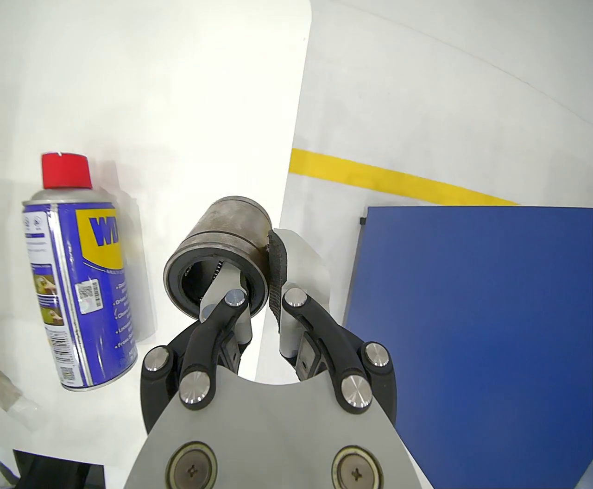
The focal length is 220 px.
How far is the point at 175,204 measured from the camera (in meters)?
0.221

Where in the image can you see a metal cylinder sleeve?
(222, 260)

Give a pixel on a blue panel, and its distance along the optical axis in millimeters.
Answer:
(463, 324), 459 millimeters

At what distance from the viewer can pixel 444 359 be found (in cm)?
49.0

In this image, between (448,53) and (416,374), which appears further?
(448,53)

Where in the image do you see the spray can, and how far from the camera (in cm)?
(78, 286), 16.5 cm

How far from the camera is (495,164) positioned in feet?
3.355

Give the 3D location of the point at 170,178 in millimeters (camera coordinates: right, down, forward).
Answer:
(-106, -59, 216)

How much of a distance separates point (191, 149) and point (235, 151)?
0.136 ft

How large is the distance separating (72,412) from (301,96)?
1070mm

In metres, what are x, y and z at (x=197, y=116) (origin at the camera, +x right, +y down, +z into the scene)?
(-0.079, -0.116, 0.210)

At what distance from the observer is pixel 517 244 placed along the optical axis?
1.236ft

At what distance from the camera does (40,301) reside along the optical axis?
6.29 inches

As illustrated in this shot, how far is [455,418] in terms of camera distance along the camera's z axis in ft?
1.422

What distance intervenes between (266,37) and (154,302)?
28.6cm

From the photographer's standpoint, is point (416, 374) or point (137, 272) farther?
point (416, 374)

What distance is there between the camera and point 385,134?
942mm

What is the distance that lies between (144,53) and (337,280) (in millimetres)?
958

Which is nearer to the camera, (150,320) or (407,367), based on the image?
(150,320)

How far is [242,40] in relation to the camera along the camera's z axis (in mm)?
204
